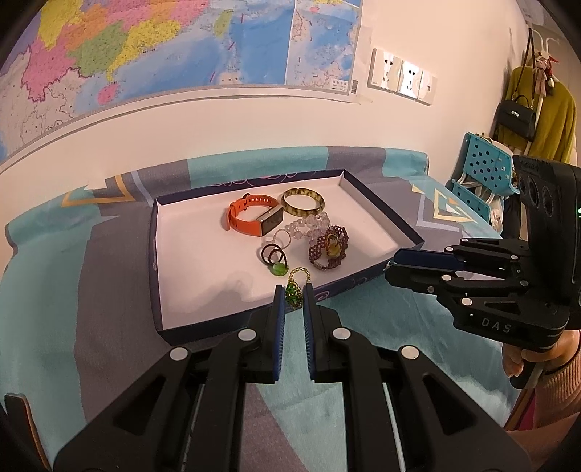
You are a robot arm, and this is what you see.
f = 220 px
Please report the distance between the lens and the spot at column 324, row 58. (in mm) 293 mm.
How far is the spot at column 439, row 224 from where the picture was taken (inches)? 12.9 in.
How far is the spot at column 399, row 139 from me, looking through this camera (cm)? 48.4 cm.
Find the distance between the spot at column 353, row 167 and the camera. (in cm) 44.9 cm.
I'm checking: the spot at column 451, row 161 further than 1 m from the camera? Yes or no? No.
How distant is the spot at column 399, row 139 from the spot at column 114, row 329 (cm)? 64.6 cm.
